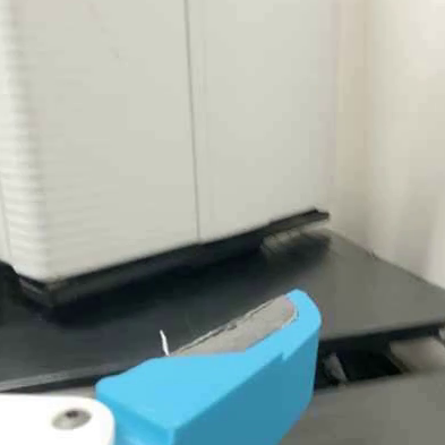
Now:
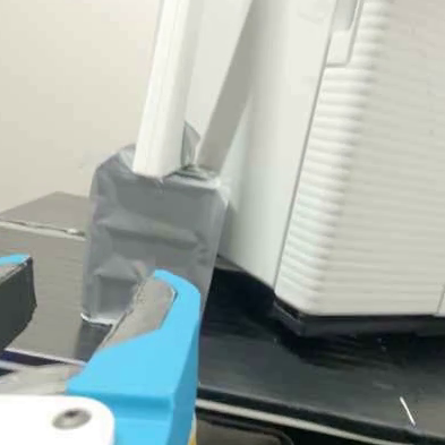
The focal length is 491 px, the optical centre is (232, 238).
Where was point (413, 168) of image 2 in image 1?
[112, 98]
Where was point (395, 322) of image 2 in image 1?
[160, 261]
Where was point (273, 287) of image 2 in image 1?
[11, 264]
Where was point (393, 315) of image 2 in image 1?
[155, 255]
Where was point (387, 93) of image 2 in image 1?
[44, 21]
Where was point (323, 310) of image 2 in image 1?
[63, 272]
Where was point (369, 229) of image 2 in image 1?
[85, 173]
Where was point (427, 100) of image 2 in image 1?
[98, 22]
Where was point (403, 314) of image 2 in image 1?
[164, 250]
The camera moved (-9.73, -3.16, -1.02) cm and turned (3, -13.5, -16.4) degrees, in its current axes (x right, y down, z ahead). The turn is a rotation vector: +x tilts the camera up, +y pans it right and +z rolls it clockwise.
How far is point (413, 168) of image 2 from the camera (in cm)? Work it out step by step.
In image 1: (112, 98)
Lens distortion: small
Corrected for the turn = (112, 98) rotated by (-3, 13.5, 16.4) degrees = (268, 117)
Disparity in x = 268 - 413 = -145 px
Pixels from centre = 268 - 232 = 36 px
Depth = (focal length * move right - pixels from centre * move ahead) / disparity = (491 * (-9.73) - 36 * (-1.02)) / (-145) = (-4777.43 - (-36.72)) / (-145) = -4740.71 / (-145) = 32.7 cm
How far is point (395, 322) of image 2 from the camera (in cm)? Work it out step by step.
In image 1: (160, 261)
Lens distortion: small
Corrected for the turn = (160, 261) rotated by (-3, 13.5, 16.4) degrees = (268, 282)
Disparity in x = 268 - 395 = -127 px
Pixels from centre = 268 - 232 = 36 px
Depth = (focal length * move right - pixels from centre * move ahead) / disparity = (491 * (-9.73) - 36 * (-1.02)) / (-127) = (-4777.43 - (-36.72)) / (-127) = -4740.71 / (-127) = 37.3 cm
